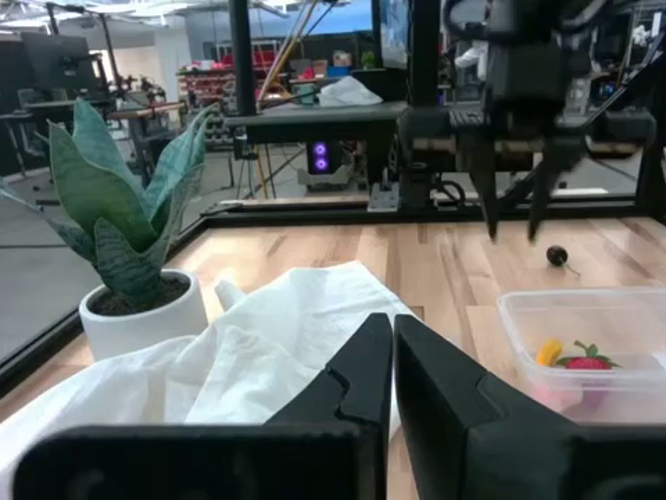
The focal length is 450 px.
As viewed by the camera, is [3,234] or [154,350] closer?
[154,350]

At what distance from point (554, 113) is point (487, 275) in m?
0.242

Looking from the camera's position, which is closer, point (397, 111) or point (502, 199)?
point (502, 199)

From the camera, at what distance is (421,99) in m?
0.655

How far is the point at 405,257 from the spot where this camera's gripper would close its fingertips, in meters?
0.506

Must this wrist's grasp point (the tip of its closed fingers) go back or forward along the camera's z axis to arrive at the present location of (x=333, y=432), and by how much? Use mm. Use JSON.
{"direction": "back", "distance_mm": 74}

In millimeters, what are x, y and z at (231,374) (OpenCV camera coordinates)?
(-80, 97, 354)

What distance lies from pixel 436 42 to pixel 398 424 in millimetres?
518

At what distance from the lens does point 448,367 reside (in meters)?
0.075

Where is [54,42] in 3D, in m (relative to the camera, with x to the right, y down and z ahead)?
(-2.194, -1.637, 3.618)

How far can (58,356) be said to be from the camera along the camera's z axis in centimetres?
44.4

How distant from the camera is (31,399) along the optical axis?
1.263ft

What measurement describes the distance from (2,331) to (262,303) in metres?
2.396

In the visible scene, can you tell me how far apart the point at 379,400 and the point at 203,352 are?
316 millimetres

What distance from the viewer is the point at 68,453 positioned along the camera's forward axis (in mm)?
36

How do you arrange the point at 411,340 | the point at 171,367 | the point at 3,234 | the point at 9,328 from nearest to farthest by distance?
the point at 411,340, the point at 171,367, the point at 9,328, the point at 3,234

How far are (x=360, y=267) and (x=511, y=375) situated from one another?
24.8 centimetres

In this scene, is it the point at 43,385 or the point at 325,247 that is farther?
the point at 325,247

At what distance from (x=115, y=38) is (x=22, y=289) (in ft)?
9.451

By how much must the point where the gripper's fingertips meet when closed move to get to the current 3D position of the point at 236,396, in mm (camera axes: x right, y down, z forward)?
(-87, 91, 234)

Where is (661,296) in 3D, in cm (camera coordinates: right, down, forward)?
(28.8, 4.1, 37.9)

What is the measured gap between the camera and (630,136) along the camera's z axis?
1.056 feet

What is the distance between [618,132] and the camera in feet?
1.058

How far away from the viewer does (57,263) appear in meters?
2.994

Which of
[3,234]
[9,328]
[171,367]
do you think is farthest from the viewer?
[3,234]

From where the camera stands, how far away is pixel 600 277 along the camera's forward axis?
507 millimetres

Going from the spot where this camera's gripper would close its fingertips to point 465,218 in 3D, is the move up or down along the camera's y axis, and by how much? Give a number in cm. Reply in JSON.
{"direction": "up", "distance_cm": 7.1}
